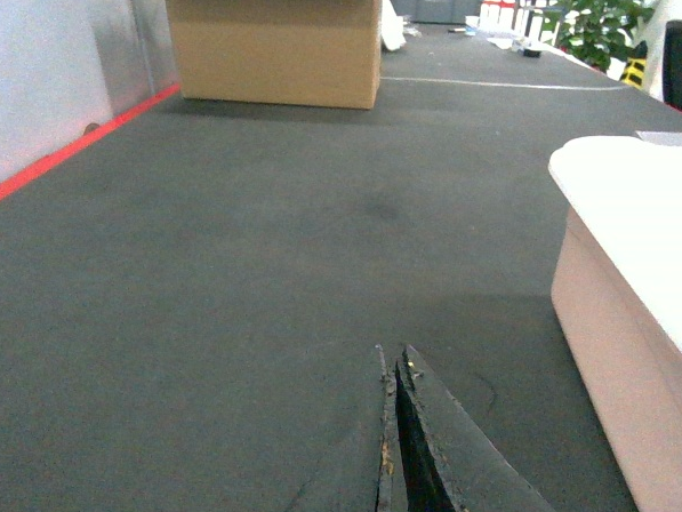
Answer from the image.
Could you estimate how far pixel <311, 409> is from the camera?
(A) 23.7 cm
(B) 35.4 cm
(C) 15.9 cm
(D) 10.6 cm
B
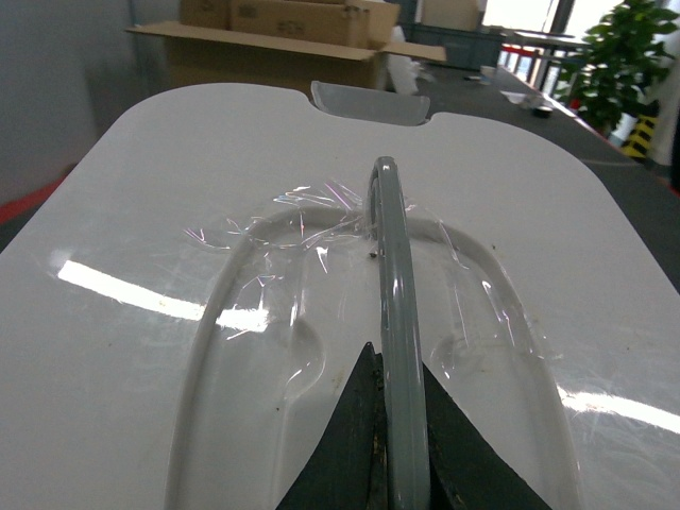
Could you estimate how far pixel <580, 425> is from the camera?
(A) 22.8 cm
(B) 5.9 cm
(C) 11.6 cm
C
